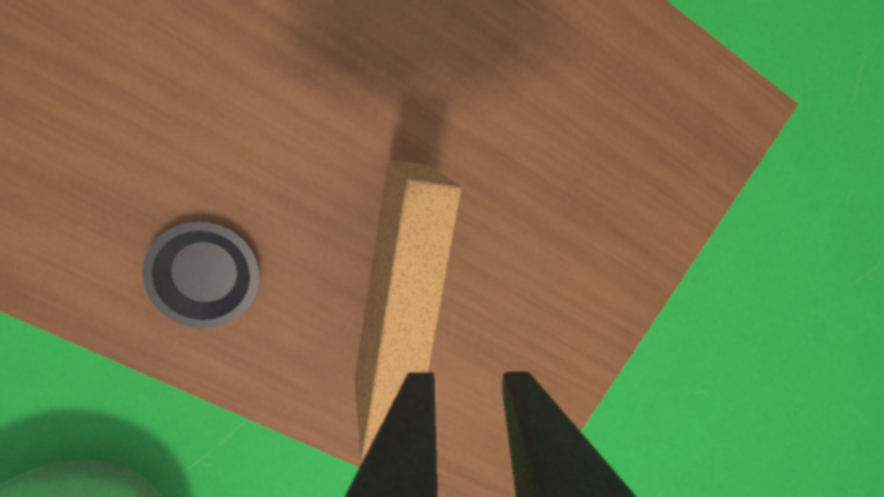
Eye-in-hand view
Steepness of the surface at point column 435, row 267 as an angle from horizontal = 0°
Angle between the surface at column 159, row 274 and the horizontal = 42°
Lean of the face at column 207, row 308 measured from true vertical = 49°
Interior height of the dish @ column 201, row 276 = 0.7 cm
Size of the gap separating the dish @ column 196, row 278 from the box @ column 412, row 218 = 5.4 cm
